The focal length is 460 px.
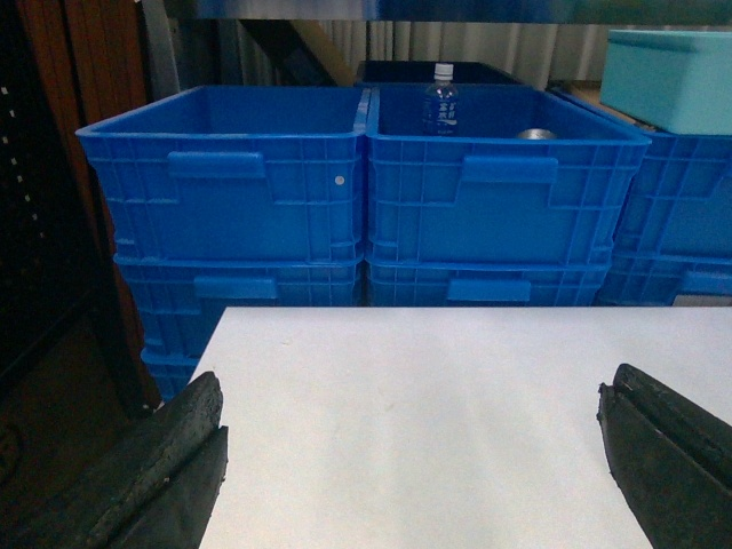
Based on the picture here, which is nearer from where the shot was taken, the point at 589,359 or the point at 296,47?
the point at 589,359

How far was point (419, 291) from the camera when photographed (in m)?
0.59

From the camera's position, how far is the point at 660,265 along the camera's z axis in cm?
60.7

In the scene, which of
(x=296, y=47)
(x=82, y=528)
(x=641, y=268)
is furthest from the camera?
(x=296, y=47)

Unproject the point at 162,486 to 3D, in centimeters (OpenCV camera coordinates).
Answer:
(-3.5, 3.4, 7.7)

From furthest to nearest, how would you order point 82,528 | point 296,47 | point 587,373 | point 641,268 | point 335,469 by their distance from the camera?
point 296,47
point 641,268
point 587,373
point 335,469
point 82,528

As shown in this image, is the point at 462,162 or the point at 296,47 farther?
the point at 296,47

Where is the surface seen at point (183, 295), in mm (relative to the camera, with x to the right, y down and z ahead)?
(-245, 14, 591)

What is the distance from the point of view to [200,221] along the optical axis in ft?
1.76

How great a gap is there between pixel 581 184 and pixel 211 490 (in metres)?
0.53

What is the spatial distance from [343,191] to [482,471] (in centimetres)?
32.2

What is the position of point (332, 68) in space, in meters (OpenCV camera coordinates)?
(-0.126, -0.634, 1.344)

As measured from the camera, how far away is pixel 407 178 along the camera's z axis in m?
0.52

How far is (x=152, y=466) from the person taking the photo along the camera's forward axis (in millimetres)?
74

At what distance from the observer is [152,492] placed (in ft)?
0.24

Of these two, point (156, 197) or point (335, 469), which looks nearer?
point (335, 469)

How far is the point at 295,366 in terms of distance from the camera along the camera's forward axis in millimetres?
486

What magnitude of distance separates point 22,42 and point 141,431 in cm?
96.7

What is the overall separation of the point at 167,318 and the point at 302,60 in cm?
92.9

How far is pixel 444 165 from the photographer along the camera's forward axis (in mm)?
509

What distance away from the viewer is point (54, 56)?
807 mm

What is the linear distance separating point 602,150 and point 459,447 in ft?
1.15
